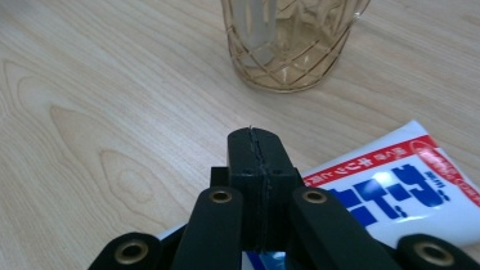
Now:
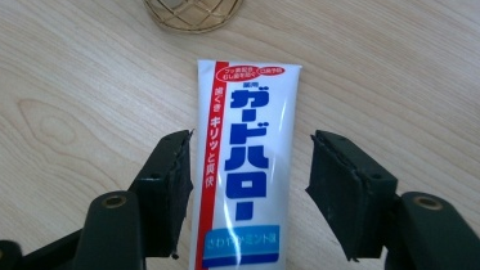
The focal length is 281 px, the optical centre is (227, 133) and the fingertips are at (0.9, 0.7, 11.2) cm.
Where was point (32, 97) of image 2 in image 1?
[114, 148]
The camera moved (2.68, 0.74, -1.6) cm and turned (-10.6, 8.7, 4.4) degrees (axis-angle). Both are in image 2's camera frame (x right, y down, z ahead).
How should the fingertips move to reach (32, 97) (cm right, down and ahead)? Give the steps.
Match in image 1: (114, 148)
Lens distortion: small
With the camera's turn undone = (114, 148) rotated by (10.6, -8.7, -4.4) degrees = (60, 106)
Disparity in x = 60 − 32 = 28 px
Pixels from centre = 60 − 227 = -167 px
Depth = (focal length × move right − pixels from centre × move ahead) / disparity = (281 × 2.68 − (-167) × (-1.6)) / 28 = (753.08 − 267.2) / 28 = 485.88 / 28 = 17.4 cm
Right of the camera = (x − centre x) × depth / focal length = (32 − 227) × 17.4 / 281 = -12.1 cm
Down from the camera = (y − centre y) × depth / focal length = (97 − 133) × 17.4 / 281 = -2.2 cm
From the fingertips = (right, down, depth) − fingertips = (-12.1, -2.2, 17.4) − (0.9, 0.7, 11.2) = (-13.0, -2.9, 6.2) cm
Between the fingers? no
